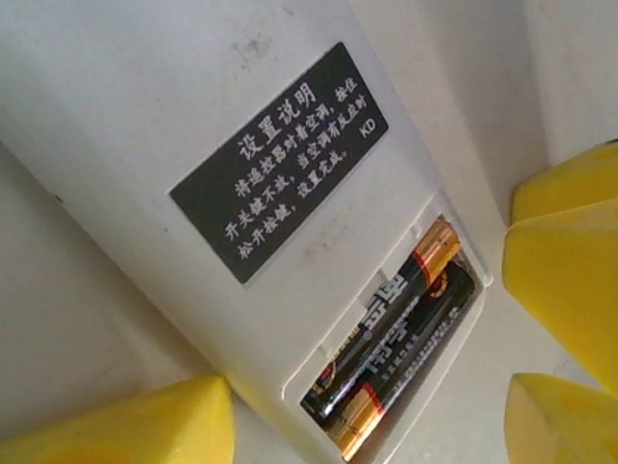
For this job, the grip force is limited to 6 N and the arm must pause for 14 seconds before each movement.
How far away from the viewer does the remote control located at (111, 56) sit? 2.7 inches
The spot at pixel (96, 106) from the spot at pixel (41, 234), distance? 0.9 inches
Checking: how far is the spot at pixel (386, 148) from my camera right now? 3.8 inches
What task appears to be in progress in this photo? Handling batteries in a remote control
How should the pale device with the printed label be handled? Grip it gently by its sides and avoid scraping the printed label.
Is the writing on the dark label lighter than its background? Yes, it is lighter.
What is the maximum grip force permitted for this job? 6 N
